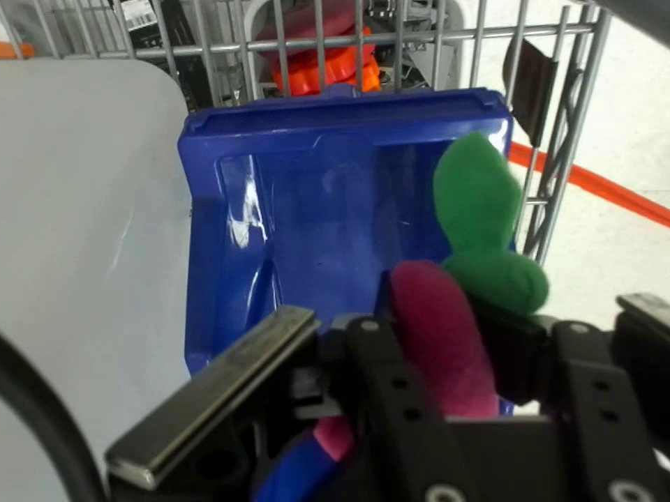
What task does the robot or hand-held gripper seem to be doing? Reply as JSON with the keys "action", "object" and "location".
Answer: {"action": "holding or moving", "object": "soft pink and green item", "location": "over a blue bin"}
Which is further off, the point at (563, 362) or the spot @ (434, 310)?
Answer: spot @ (434, 310)
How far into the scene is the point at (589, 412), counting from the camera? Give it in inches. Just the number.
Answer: 3.4
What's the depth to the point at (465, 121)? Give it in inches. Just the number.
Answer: 8.6
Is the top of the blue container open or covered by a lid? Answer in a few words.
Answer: It is open.
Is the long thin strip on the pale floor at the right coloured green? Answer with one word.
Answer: No
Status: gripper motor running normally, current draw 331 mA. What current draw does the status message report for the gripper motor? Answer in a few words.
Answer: 331 mA
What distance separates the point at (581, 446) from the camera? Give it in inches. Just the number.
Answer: 3.0
